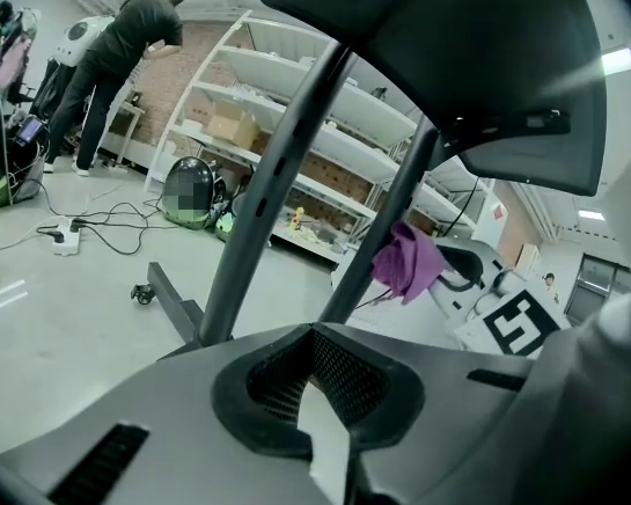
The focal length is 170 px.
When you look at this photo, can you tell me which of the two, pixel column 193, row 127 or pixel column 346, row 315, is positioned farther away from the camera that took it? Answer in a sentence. Between pixel column 193, row 127 and pixel column 346, row 315, the more distant from the lens is pixel column 193, row 127.
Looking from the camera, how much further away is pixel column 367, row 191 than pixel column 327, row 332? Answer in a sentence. Behind pixel column 327, row 332, at a greater camera distance, sits pixel column 367, row 191, by 70.3 inches.
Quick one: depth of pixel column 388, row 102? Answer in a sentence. Along the camera's viewing axis, pixel column 388, row 102 is 56.8 inches out.
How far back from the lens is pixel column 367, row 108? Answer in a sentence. Seen from the camera, pixel column 367, row 108 lies at a depth of 46.3 inches.
